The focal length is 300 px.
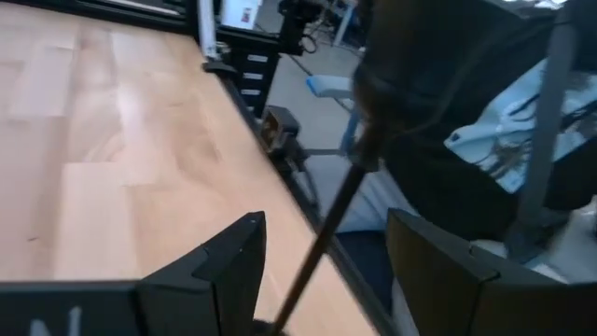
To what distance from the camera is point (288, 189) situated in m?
0.34

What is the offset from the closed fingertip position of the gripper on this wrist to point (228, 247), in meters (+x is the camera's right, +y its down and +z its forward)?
(-0.028, 0.000, -0.036)

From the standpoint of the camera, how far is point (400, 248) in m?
0.09

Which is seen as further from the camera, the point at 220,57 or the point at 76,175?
the point at 220,57

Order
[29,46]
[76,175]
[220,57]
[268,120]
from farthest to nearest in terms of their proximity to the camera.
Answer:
[220,57] → [29,46] → [268,120] → [76,175]

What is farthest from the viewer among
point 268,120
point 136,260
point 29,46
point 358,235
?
point 358,235

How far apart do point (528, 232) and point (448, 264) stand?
79.1 cm

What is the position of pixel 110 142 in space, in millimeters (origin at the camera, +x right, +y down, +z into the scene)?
(-195, -29, 307)

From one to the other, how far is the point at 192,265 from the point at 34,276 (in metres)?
0.19

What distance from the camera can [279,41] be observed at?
2.460 feet

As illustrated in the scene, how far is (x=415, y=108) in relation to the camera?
0.248ft

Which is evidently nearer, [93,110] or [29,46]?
[93,110]

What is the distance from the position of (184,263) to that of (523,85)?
2.575 ft

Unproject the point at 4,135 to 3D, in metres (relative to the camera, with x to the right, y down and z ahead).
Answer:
(-0.266, -0.031, 0.268)

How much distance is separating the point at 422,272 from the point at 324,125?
2345 millimetres

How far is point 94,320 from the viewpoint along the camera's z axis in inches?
1.39

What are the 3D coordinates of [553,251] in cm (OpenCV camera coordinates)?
(58.8, 18.8, 69.6)

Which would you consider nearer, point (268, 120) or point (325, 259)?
point (325, 259)

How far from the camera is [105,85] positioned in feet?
1.29

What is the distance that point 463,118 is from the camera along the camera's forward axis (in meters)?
0.69

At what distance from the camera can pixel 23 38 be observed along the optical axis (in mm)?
419

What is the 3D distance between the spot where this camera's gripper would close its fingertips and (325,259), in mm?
178

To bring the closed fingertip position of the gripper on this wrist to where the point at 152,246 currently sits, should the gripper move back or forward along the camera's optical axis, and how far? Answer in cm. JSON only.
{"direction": "forward", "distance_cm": 11.9}

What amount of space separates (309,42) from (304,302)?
2.390 ft

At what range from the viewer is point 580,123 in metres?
0.57

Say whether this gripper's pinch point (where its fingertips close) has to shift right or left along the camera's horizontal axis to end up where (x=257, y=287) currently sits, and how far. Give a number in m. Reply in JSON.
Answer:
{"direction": "left", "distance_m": 0.023}

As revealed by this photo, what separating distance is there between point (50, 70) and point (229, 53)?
382mm
